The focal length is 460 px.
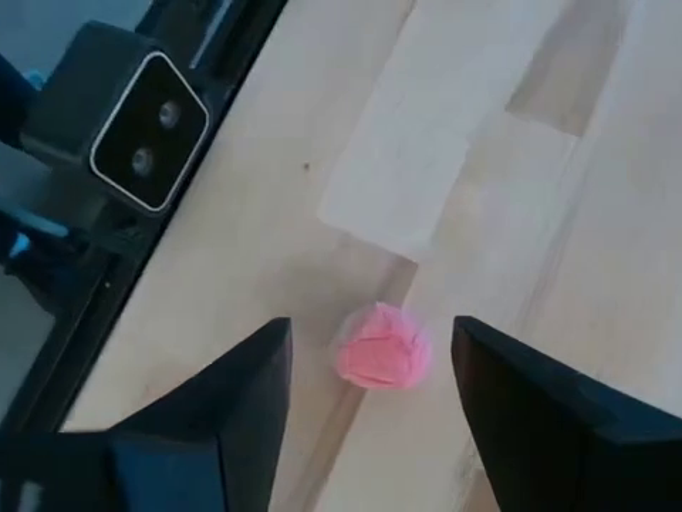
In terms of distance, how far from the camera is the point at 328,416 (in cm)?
15.1

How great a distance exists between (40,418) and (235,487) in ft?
0.443

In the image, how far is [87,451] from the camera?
0.114 feet

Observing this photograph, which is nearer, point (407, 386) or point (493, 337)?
point (493, 337)

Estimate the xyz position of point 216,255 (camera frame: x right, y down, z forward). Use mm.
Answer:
(-46, 0, 168)

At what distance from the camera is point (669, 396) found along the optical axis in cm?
14.8

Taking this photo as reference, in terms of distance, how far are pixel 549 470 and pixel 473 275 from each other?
3.92 inches

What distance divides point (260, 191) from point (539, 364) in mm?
122

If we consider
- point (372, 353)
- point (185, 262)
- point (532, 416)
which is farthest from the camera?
point (185, 262)

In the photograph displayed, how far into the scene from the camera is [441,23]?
186 mm

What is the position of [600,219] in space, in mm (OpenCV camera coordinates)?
(92, -13, 165)

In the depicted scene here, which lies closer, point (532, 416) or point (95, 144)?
point (532, 416)

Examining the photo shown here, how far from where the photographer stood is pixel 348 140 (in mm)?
176

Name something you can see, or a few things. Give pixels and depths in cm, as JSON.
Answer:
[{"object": "small pink toy fruit", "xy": [382, 346], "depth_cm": 14.5}]

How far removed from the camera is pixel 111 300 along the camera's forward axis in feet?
0.544

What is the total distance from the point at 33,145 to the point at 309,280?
0.301 feet

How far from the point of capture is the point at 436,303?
6.25 inches

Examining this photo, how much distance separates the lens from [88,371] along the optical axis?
0.537ft
